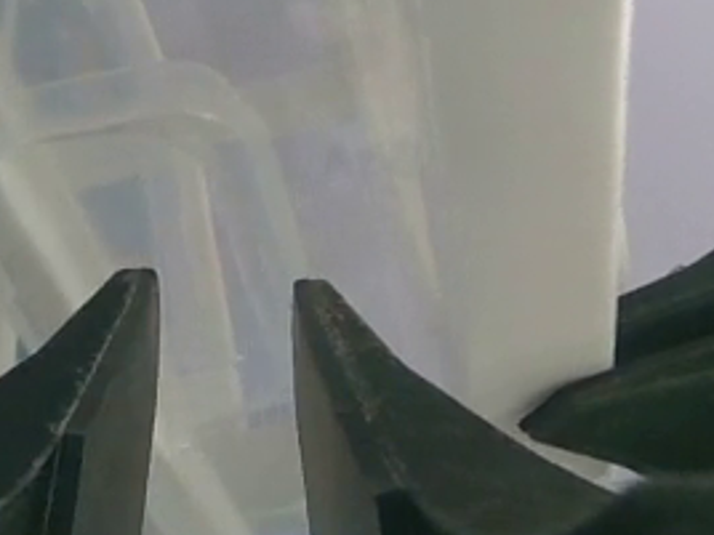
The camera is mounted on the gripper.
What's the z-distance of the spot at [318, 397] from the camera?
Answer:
Close to 11.1cm.
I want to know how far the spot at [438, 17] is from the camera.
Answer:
13.2cm.
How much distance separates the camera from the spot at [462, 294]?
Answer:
I'd estimate 18.1cm.
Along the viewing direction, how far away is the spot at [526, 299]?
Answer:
18.4cm from the camera.
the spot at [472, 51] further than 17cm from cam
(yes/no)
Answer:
No
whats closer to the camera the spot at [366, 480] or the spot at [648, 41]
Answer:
The spot at [366, 480] is in front.
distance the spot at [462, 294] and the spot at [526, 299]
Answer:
1.2cm
